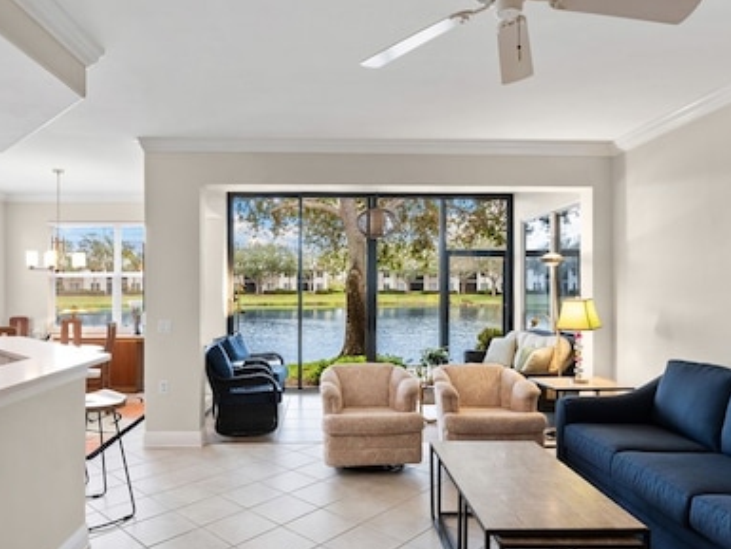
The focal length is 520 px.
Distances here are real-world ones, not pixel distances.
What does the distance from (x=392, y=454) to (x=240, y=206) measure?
375 centimetres

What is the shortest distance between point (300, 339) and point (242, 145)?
267 cm

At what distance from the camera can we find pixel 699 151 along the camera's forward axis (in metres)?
3.97

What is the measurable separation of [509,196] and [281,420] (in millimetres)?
4001

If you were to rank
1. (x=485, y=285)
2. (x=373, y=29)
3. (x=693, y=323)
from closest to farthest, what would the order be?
(x=373, y=29)
(x=693, y=323)
(x=485, y=285)

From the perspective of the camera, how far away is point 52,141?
465 centimetres

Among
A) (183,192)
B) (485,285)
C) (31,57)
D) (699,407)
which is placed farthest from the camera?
(485,285)

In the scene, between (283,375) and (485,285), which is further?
(485,285)

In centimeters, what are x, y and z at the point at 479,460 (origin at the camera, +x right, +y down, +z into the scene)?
(61, 101, 281)

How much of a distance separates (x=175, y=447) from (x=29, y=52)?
134 inches

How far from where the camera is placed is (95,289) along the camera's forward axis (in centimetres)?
733

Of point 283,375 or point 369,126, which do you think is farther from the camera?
point 283,375

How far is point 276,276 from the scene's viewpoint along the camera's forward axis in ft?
21.3

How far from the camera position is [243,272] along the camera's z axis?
6468 millimetres

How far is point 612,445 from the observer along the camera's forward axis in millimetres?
3170

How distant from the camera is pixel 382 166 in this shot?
195 inches

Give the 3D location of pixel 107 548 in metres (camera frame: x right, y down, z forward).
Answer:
(-1.42, 1.50, 2.75)

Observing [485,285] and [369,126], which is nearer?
[369,126]

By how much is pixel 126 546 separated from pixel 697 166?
15.0 feet

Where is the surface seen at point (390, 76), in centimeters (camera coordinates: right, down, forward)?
(15, -124, 336)

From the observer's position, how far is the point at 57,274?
7.22m

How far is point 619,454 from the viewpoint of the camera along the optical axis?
3036 millimetres

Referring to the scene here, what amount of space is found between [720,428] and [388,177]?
3.17 metres
